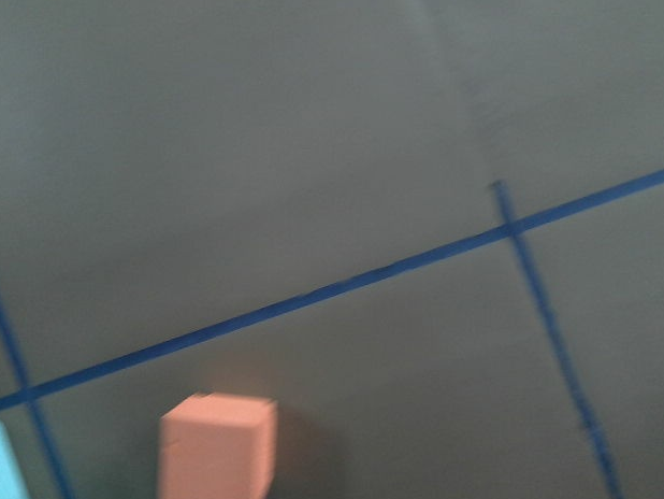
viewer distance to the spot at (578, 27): 37.3 centimetres.
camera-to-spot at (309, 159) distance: 38.1 centimetres.
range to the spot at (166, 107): 38.7 centimetres.
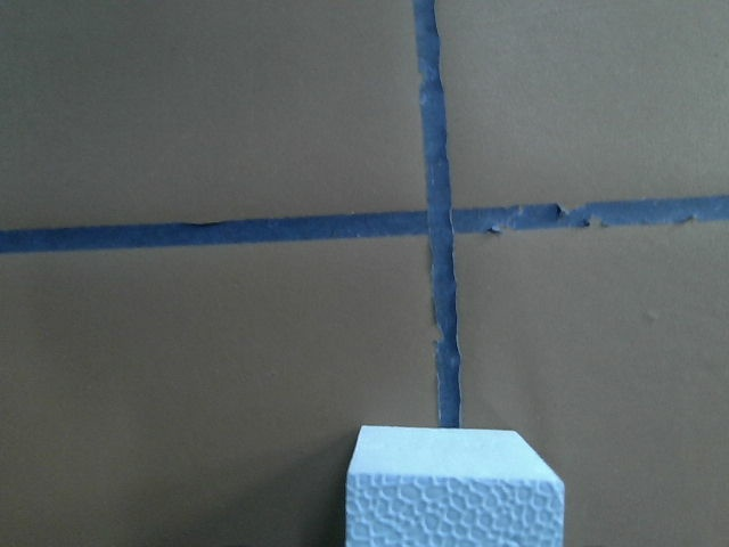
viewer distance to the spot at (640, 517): 19.9 centimetres.
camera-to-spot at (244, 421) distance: 20.7 centimetres.
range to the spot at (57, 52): 22.2 centimetres.
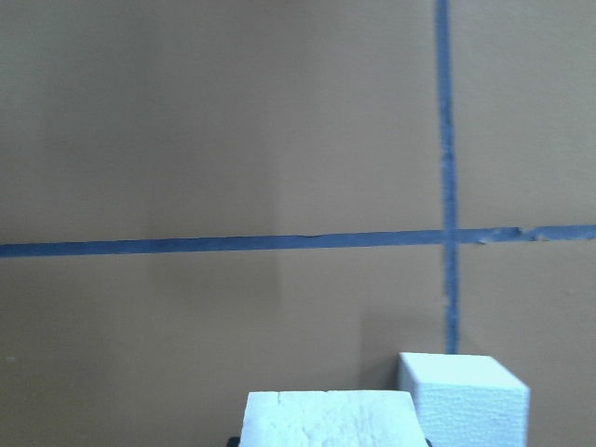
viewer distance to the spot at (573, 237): 29.6 centimetres.
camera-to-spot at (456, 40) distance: 30.4 centimetres.
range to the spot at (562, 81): 29.9 centimetres.
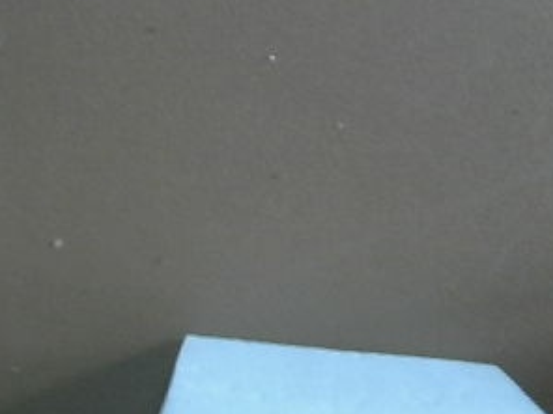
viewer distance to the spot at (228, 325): 16.4 centimetres.
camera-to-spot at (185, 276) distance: 16.3 centimetres.
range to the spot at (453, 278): 16.5 centimetres.
